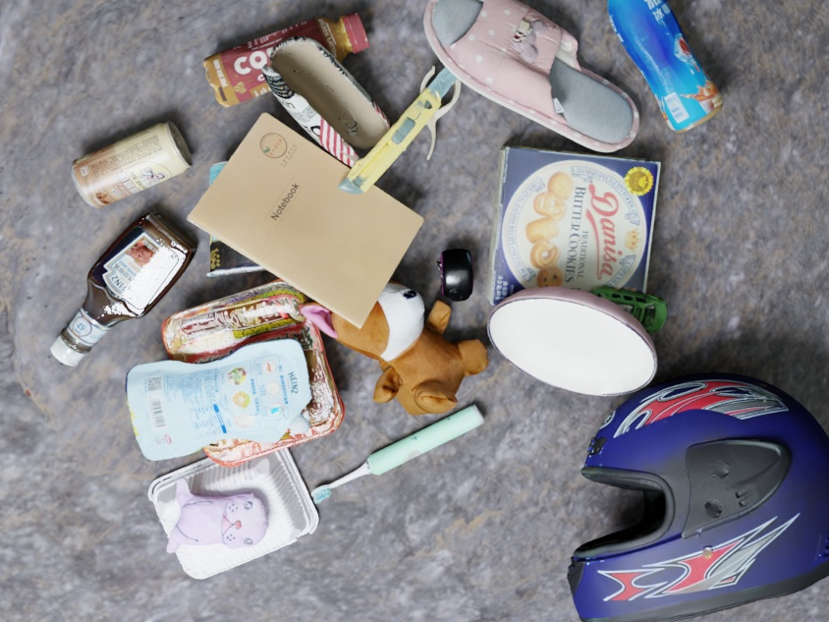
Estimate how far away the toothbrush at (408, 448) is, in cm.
107.0
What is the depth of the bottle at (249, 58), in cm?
97.7
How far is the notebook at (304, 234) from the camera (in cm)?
94.7
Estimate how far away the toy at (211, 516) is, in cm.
99.9
